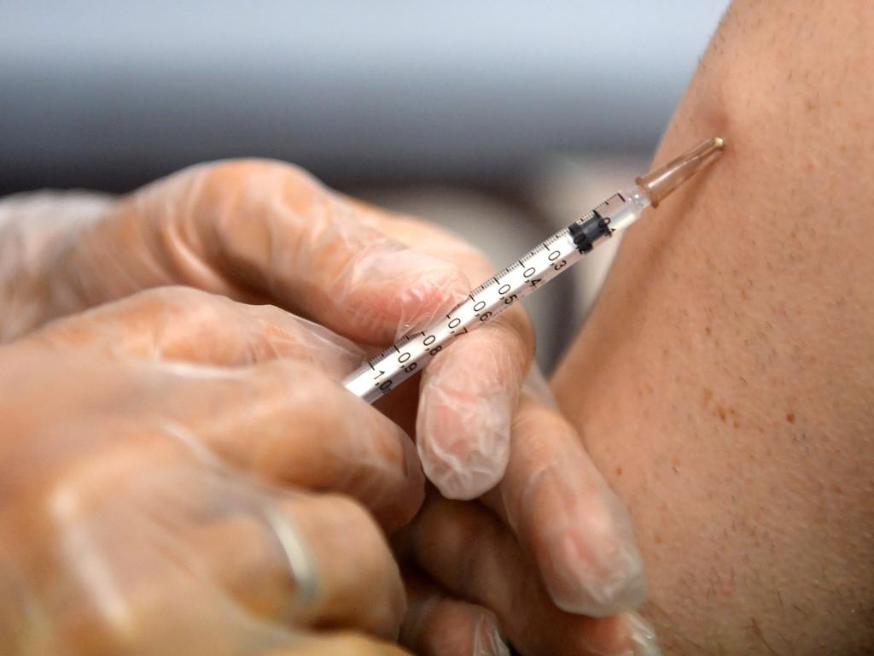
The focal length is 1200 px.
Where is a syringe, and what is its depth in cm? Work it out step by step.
Pixel: (527, 273)
Opposite edges: (352, 391), (721, 139)
Apparent size = √((721 − 352)² + (391 − 139)²) = 447 px
True size ≈ 8.4 cm
Depth = focal length × true size ÷ apparent size = 1200 × 8.4 ÷ 447 = 22.6 cm
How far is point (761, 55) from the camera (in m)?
0.216
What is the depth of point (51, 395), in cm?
18.0
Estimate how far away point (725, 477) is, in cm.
21.5
